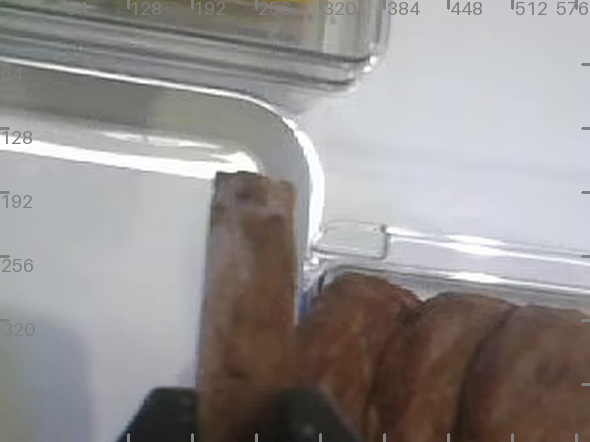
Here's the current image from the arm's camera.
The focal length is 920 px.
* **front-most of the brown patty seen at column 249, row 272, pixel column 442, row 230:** brown patty seen at column 249, row 272
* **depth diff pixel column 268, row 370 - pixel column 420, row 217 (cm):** -19.4
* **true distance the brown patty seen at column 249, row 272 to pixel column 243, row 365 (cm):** 1.4
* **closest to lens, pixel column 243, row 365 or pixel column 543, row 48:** pixel column 243, row 365
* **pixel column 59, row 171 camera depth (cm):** 29.8
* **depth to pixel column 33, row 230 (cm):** 29.5
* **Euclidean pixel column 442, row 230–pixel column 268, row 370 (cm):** 20.1
